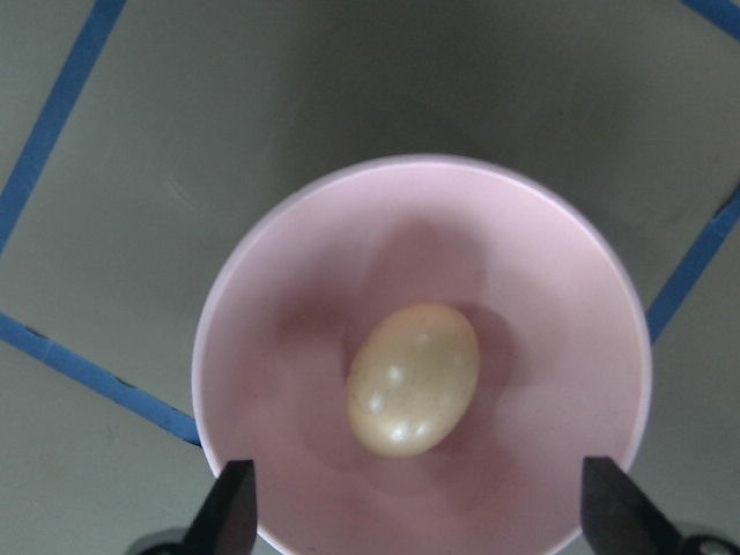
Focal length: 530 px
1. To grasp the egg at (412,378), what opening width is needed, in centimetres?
Approx. 4.5 centimetres
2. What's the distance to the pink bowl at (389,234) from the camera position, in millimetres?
Approx. 185 millimetres
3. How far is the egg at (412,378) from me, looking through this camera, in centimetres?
Approx. 17.8 centimetres
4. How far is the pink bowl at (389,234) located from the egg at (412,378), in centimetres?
Approx. 5.0 centimetres
